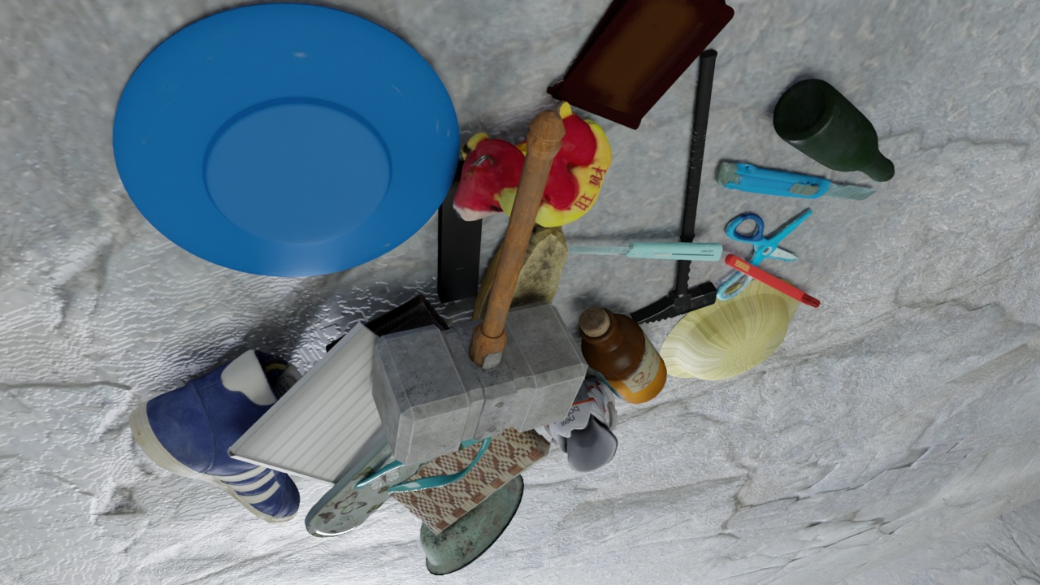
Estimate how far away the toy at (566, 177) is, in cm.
55.8
